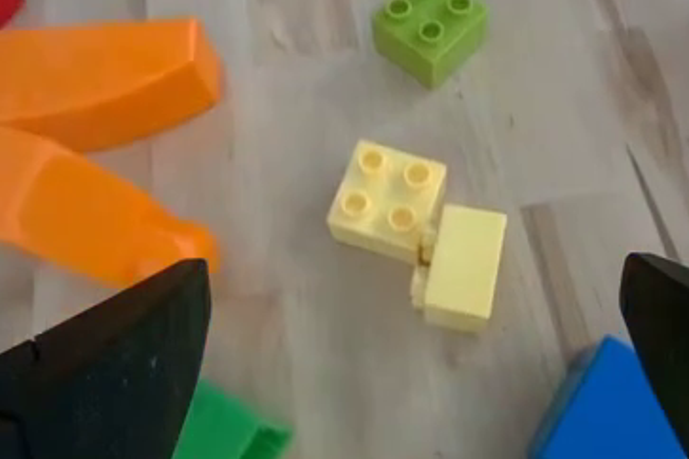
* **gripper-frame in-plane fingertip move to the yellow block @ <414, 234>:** Right: 0.2 centimeters / down: 2.8 centimeters
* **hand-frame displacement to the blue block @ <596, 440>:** Right: 4.7 centimeters / down: 6.2 centimeters / forward: 3.1 centimeters
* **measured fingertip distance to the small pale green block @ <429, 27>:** 14.0 centimeters
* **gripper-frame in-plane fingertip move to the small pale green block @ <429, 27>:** Right: 1.0 centimeters / up: 3.1 centimeters
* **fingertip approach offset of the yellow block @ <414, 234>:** 8.4 centimeters
